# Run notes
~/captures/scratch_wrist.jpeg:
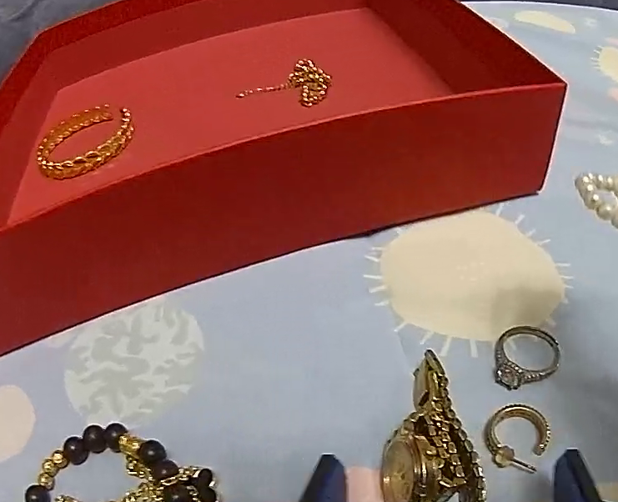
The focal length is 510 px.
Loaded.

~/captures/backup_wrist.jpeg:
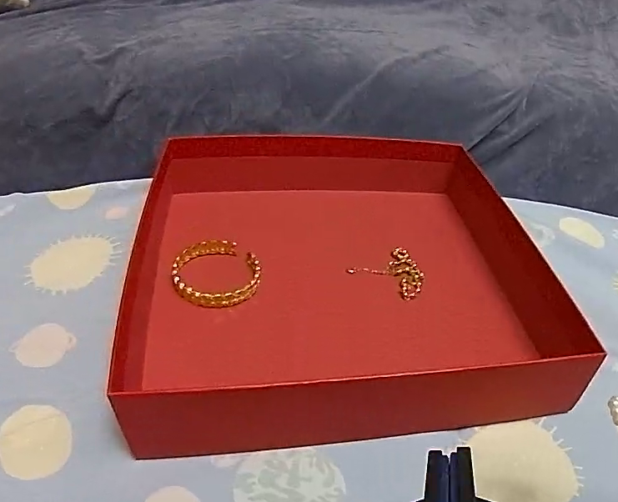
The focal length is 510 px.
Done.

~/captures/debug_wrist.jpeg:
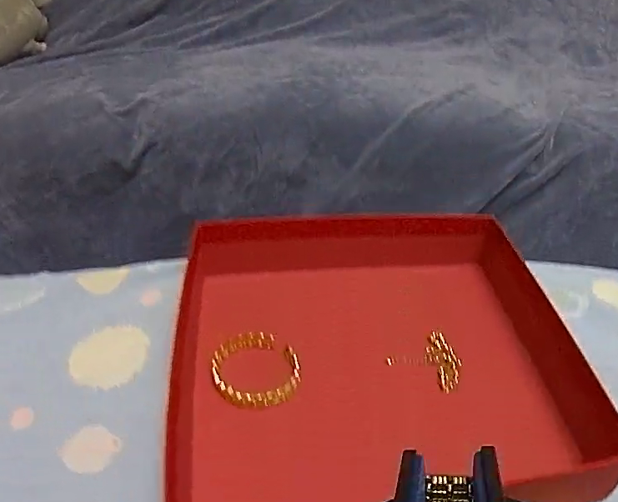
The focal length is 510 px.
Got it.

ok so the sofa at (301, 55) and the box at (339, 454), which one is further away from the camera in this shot sofa
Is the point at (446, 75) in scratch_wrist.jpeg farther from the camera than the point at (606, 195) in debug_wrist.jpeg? No
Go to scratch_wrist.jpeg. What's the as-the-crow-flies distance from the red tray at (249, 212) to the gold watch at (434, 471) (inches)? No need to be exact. 4
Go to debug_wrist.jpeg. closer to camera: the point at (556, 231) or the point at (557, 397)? point at (557, 397)
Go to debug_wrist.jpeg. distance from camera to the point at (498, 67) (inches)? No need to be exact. 39
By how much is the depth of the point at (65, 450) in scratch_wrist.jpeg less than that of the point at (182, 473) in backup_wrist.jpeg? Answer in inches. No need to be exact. 3
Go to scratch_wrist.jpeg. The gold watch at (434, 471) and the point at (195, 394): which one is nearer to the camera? gold watch at (434, 471)
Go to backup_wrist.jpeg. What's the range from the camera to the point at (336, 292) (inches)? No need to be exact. 13
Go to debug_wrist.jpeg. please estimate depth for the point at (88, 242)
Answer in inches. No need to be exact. 34
